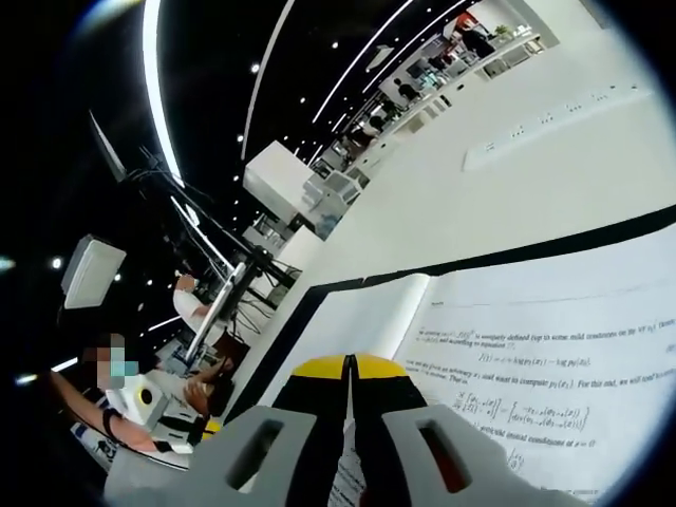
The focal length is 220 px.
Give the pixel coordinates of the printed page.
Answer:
(549, 360)

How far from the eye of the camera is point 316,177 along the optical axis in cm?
361.2

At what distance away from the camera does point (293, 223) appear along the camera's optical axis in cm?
438.4

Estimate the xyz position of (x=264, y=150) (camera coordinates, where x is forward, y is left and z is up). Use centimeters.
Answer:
(416.8, 177.9, 233.3)

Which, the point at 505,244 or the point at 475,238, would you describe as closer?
the point at 505,244

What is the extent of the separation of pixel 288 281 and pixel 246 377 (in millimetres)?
362

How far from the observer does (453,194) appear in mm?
186

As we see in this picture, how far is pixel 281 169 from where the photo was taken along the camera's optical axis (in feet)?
13.644

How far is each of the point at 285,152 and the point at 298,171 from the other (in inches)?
24.13

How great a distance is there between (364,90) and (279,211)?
3682mm

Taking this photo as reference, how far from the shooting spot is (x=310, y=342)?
0.213 m

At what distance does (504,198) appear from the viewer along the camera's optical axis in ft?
0.398

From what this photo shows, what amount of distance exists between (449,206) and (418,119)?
2.762 meters

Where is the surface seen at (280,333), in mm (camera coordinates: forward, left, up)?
(325, 105, -116)

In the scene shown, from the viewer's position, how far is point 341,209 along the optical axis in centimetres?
355.6

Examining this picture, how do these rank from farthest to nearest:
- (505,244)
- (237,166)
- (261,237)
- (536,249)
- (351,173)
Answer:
(261,237) > (237,166) > (351,173) > (505,244) > (536,249)

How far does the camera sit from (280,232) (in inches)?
181.75

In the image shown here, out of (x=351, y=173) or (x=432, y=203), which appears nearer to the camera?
(x=432, y=203)
